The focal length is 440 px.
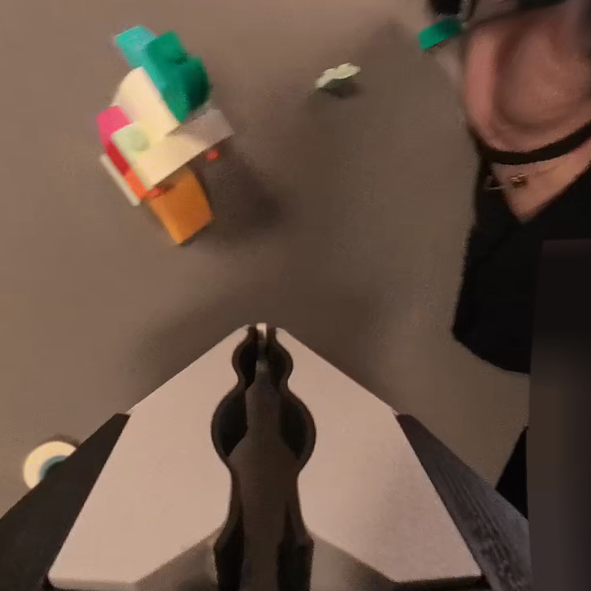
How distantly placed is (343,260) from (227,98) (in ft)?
0.249

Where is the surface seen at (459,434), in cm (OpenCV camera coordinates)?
(8.7, 7.6, 23.0)

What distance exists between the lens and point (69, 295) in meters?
0.134

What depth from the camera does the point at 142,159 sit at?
125mm

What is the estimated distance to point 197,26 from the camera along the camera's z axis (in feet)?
0.576

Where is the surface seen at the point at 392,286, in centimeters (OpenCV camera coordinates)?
(4.5, -0.2, 21.6)

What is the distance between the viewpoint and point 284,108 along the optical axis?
0.193 m

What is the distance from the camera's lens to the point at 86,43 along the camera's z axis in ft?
0.496

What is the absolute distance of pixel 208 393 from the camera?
0.324 feet

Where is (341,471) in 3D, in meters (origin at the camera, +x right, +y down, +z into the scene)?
(0.009, 0.033, 0.078)

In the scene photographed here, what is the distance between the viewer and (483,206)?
0.256 metres

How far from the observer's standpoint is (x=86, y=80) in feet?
0.489

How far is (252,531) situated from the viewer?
0.506 ft

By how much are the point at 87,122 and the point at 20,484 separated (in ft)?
0.367

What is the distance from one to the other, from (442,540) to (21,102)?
0.512ft
